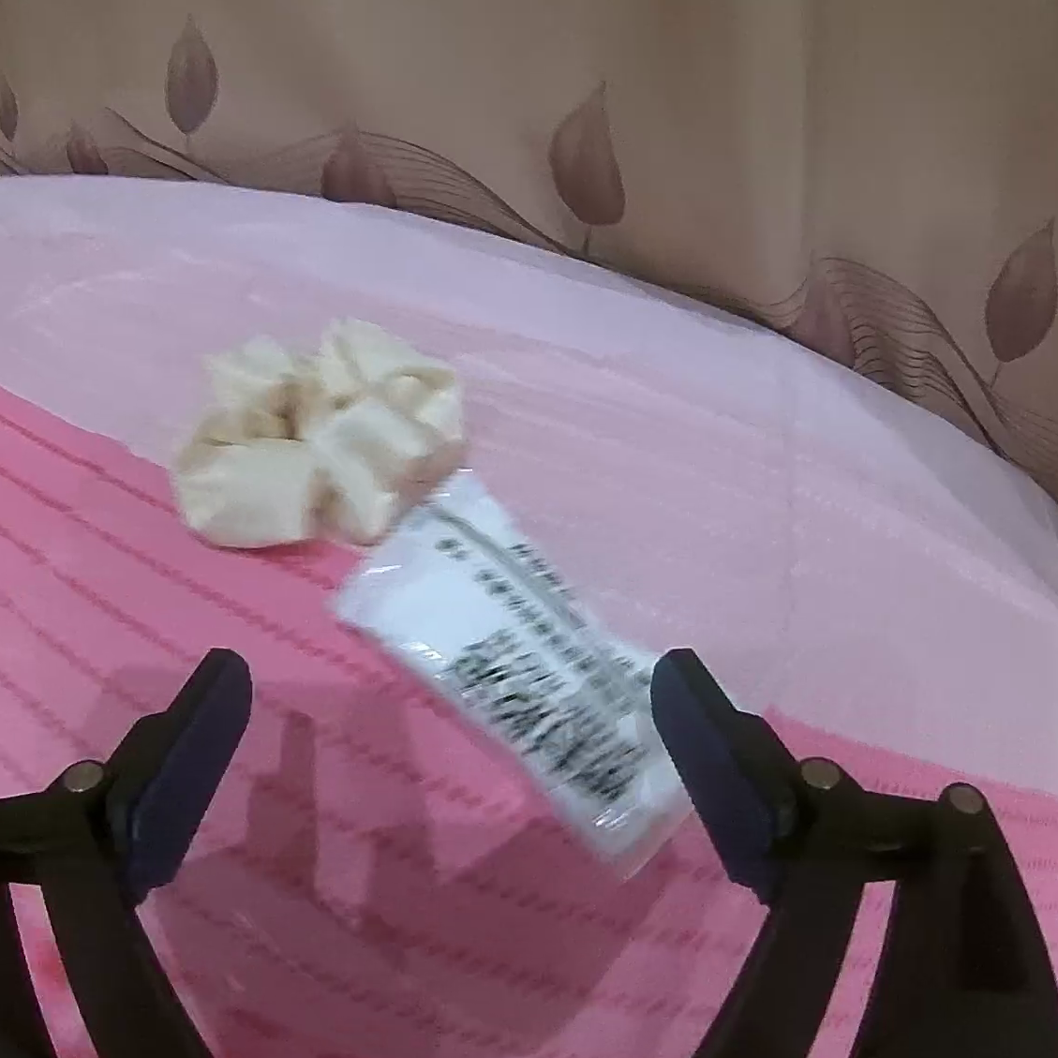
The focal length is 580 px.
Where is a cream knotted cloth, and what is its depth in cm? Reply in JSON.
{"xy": [333, 440], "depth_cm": 17.1}
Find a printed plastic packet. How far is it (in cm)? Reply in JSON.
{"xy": [457, 592], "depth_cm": 15.1}
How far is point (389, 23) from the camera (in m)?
0.228
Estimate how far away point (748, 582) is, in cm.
18.0
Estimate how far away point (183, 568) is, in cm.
16.5
